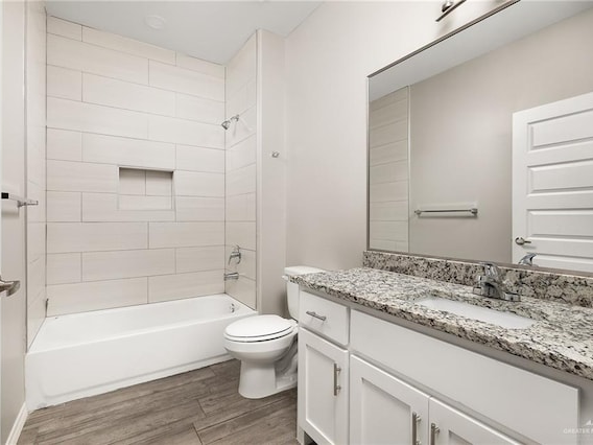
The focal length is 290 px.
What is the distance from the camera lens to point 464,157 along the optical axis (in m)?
1.36

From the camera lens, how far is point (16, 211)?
58.3 inches

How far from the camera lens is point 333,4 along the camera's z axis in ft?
6.67

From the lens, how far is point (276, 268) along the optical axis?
2.54 meters

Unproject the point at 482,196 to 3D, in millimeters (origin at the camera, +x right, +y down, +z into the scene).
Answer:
(807, -111, 1298)

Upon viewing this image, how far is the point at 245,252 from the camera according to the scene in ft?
8.76

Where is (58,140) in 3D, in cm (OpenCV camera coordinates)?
(-189, -65, 230)

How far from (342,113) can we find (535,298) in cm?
145

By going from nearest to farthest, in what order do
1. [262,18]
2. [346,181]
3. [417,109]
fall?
[417,109] < [346,181] < [262,18]

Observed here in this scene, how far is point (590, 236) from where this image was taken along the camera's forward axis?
40.1 inches

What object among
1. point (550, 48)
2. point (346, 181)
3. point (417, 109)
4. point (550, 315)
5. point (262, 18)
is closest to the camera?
point (550, 315)

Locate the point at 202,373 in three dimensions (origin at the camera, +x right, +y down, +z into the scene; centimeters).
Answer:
(-70, 111, 215)

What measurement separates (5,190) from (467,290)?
208 centimetres

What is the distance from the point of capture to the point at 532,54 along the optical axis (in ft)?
3.73

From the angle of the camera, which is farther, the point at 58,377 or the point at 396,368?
the point at 58,377

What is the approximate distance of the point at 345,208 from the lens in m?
1.97

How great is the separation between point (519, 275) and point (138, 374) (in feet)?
7.50

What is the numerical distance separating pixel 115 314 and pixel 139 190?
1111 millimetres

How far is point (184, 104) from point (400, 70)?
206 centimetres

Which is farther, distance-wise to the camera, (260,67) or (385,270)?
(260,67)

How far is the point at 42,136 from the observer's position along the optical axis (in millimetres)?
2112

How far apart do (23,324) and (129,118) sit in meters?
1.77

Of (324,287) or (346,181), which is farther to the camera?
(346,181)
